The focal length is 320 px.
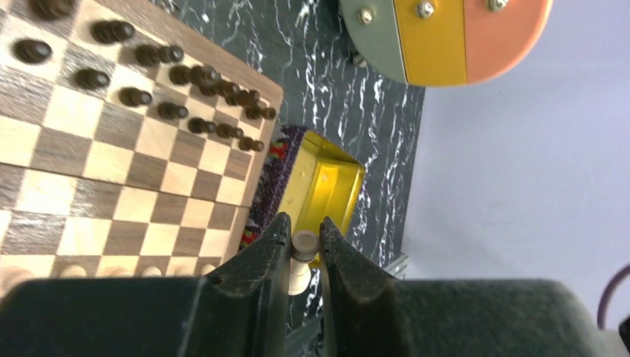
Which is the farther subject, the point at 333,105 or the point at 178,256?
the point at 333,105

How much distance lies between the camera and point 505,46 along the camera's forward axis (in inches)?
14.05

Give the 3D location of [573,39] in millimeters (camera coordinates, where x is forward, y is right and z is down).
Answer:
(605, 505, -272)

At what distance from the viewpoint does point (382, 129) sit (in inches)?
25.05

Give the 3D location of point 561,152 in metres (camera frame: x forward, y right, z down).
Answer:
(0.638, 0.507, -0.059)

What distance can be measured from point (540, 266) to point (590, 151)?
257 millimetres

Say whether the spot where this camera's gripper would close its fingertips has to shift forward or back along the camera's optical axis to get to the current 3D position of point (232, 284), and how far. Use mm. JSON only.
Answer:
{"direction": "back", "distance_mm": 80}

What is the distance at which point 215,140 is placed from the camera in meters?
0.316

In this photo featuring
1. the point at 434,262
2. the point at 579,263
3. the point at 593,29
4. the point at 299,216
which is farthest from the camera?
the point at 434,262

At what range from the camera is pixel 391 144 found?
68.3 cm

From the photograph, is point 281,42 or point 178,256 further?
point 281,42

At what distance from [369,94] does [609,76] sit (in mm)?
444

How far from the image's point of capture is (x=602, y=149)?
59.9 cm

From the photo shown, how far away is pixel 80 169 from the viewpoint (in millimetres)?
231

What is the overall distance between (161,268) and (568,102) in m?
0.760

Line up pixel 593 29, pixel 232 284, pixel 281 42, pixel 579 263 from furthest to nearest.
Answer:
pixel 579 263, pixel 593 29, pixel 281 42, pixel 232 284

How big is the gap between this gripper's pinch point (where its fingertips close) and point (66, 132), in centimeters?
18.8

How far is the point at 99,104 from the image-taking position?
0.232m

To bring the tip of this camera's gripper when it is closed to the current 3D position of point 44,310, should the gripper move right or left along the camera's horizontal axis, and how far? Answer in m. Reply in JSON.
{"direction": "left", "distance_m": 0.023}

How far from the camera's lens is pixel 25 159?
20.6 centimetres

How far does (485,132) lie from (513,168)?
99 mm

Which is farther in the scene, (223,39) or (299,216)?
(299,216)

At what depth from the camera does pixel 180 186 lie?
29.6 centimetres

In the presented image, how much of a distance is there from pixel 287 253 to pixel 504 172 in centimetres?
74.4

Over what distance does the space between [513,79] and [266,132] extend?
0.593 meters

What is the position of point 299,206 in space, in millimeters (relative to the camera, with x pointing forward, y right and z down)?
(474, -15, 36)

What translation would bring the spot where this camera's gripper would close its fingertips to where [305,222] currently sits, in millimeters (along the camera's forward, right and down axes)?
(346, -3, 45)
